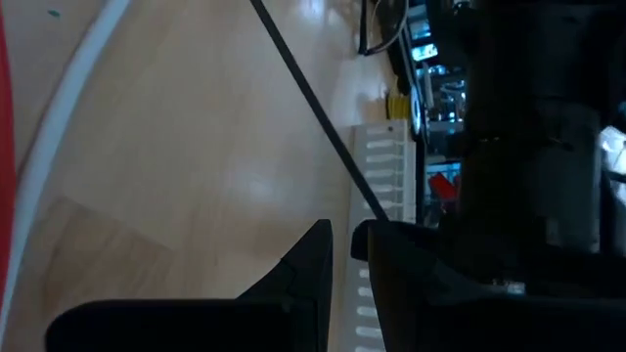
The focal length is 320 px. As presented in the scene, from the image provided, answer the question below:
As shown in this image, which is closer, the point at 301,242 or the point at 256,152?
the point at 301,242

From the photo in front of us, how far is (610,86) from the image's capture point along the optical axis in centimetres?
14.0

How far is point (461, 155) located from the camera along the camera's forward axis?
156mm

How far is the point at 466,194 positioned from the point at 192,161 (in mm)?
123

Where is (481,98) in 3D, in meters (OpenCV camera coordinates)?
(0.081, -0.038, 0.154)

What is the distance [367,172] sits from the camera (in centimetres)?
28.2

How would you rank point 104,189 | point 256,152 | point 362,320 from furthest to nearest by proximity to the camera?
point 362,320 → point 256,152 → point 104,189

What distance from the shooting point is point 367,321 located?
244 millimetres

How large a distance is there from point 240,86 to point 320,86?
97 millimetres

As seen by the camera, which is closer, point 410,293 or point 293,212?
point 410,293

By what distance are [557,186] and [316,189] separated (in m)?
0.137

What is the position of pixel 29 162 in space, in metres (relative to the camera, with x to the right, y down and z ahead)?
(-0.070, -0.003, 0.076)

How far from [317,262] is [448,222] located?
104 mm

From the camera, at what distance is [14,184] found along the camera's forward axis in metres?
0.073

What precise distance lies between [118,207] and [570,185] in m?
0.176

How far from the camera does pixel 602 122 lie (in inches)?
5.58

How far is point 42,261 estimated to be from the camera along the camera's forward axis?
78 millimetres

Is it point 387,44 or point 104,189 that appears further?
point 387,44

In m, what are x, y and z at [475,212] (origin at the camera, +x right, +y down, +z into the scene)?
(0.073, 0.017, 0.145)

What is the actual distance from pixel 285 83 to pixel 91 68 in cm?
11.3

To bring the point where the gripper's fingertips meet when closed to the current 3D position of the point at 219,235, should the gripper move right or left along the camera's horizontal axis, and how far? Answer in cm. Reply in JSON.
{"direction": "left", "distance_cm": 5.2}

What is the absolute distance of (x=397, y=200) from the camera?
266 mm

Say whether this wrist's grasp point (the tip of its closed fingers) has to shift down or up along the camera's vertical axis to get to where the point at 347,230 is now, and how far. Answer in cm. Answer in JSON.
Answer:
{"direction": "down", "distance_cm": 2.8}

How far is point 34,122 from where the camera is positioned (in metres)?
0.077

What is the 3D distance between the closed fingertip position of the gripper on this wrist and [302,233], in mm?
99

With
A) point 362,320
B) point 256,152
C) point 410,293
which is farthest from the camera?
point 362,320

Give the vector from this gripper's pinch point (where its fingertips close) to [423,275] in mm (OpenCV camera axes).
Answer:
(12, 2, -43)
